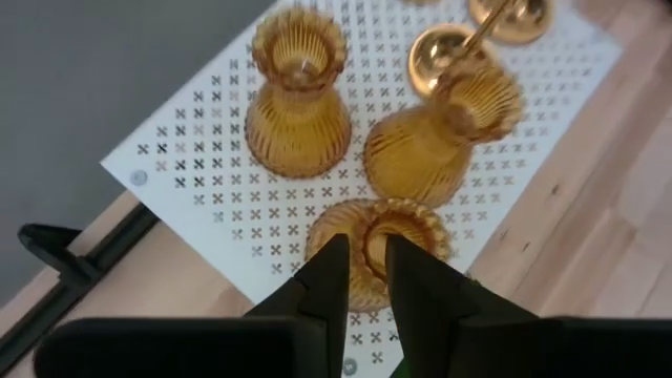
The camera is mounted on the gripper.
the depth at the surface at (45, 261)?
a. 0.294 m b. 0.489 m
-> a
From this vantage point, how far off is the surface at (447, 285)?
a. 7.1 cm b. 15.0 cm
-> a
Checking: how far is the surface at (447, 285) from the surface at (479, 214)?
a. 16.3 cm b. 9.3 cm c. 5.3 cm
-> a
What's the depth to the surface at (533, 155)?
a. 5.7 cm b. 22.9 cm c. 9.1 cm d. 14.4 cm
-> b
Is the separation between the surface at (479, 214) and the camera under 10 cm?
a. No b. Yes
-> a
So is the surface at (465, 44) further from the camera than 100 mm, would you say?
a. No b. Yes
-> b
